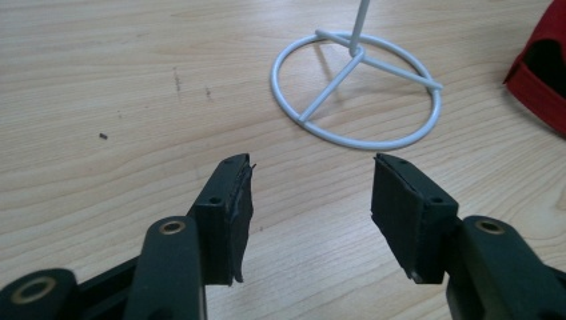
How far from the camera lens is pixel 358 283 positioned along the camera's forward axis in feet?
0.49

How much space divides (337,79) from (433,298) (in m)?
0.15

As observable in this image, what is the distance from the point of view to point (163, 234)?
6.5 centimetres

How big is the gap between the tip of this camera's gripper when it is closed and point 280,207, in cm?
6.2

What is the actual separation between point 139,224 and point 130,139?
0.06 meters

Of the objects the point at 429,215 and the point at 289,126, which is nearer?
the point at 429,215

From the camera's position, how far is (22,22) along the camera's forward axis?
0.26 metres

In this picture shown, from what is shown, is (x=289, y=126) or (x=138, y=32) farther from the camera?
(x=138, y=32)

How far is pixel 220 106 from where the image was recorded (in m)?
0.21

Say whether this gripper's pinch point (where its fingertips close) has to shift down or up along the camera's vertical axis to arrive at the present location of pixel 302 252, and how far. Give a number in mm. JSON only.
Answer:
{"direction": "down", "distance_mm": 42}

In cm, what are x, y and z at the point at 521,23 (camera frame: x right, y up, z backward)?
(26.4, 15.2, -31.9)

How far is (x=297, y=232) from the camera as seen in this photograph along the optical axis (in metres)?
0.16

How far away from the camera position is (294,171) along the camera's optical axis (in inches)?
7.33

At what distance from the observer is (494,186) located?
0.623 feet

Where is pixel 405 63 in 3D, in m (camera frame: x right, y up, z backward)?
(0.110, 0.087, -0.260)

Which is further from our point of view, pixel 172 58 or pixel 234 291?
pixel 172 58

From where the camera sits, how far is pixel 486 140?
21.3 cm

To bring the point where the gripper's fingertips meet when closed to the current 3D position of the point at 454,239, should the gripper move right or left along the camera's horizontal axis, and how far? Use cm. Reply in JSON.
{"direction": "right", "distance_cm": 3.2}

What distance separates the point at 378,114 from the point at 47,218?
22.2cm

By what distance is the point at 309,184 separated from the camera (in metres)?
0.18

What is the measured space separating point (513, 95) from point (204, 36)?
274 millimetres

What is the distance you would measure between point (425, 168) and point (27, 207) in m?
0.24

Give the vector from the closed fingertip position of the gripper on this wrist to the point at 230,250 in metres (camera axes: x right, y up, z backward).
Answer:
(-0.023, -0.016, 0.039)

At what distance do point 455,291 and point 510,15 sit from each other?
15.46 inches

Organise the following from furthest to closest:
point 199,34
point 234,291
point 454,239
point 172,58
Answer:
point 199,34 → point 172,58 → point 234,291 → point 454,239

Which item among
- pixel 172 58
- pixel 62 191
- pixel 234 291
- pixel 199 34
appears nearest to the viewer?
pixel 234 291

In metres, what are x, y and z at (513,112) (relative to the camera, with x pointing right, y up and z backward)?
(0.186, 0.039, -0.233)
